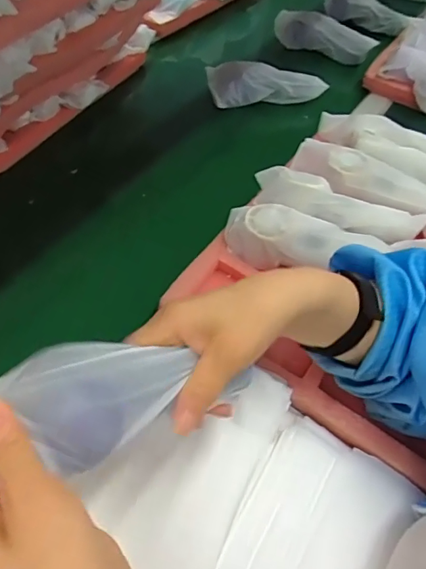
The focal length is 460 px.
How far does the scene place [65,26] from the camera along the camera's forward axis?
569 mm

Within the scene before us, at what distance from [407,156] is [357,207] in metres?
0.14

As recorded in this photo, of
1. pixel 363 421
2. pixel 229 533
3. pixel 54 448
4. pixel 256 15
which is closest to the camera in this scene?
pixel 54 448

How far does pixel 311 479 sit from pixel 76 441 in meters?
0.23

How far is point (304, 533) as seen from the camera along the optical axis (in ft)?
1.19

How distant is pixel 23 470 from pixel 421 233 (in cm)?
51.0

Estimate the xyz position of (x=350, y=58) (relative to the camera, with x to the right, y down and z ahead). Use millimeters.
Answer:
(260, -436, 890)

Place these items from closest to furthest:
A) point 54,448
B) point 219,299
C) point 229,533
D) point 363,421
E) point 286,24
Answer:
point 54,448 < point 219,299 < point 229,533 < point 363,421 < point 286,24

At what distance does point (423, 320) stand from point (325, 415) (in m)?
0.12

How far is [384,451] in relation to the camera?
16.44 inches

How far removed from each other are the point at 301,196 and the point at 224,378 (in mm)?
307

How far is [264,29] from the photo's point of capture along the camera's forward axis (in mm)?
1121

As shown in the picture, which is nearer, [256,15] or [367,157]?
[367,157]

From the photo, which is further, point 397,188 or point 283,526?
point 397,188

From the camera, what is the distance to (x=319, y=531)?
0.37 meters

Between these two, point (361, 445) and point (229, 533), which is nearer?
point (229, 533)

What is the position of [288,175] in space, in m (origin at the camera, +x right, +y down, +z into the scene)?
(0.085, -0.128, 0.538)

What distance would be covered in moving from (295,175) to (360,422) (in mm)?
275

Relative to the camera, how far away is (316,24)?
88.3cm

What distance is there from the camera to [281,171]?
54.3 cm

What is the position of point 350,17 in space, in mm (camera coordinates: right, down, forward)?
(302, -598, 1031)

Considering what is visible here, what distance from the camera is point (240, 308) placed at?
0.934 feet

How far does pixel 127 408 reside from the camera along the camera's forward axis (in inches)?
10.06
